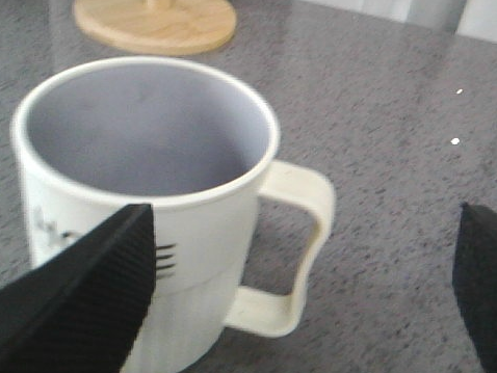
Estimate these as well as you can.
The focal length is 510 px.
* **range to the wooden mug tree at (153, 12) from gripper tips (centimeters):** 36.1
